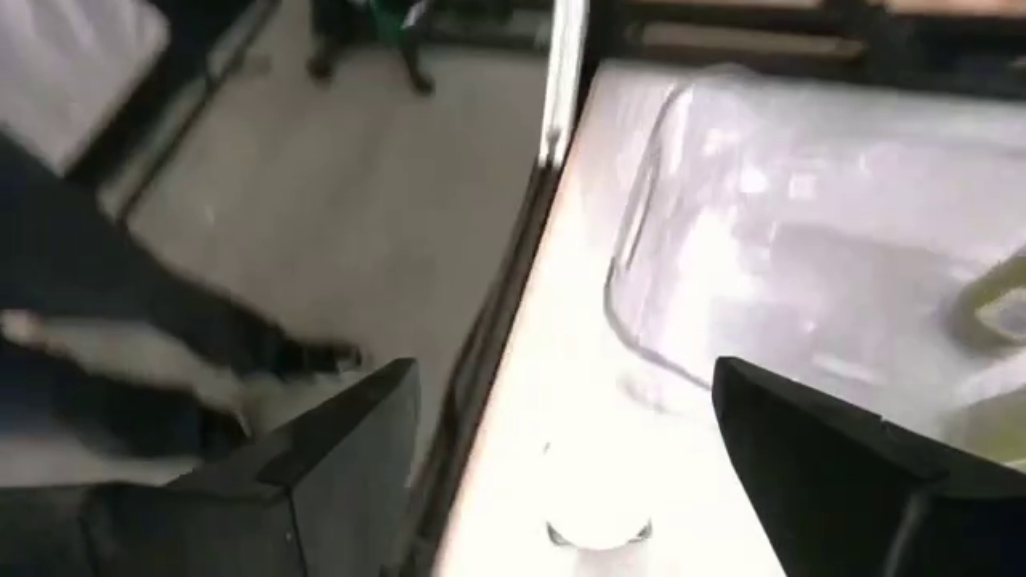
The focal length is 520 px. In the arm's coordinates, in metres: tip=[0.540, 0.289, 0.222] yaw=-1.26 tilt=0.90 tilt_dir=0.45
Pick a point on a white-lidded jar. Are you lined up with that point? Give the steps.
White-lidded jar: pixel (597, 529)
Spot straight below the gripper: (605, 513)
Offset right in the image ≈ -0.006 m
Offset up in the image ≈ -0.008 m
Image right, in the arm's axes = (cos(yaw), sin(yaw)) = (cos(-1.26), sin(-1.26)) = (0.306, -0.952)
Image up, in the arm's axes = (-sin(yaw), cos(yaw)) = (0.952, 0.306)
Move = offset right · image right + offset up · image up = -0.006 · (0.306, -0.952) + (-0.008) · (0.952, 0.306) = (-0.009, 0.003) m
Goal = tip + move = (0.540, 0.289) + (-0.009, 0.003) = (0.531, 0.292) m
Distance to move = √((-0.009)² + 0.003²) = 0.009 m
Lined up (within 0.02 m)? 0.009 < 0.02, so yes
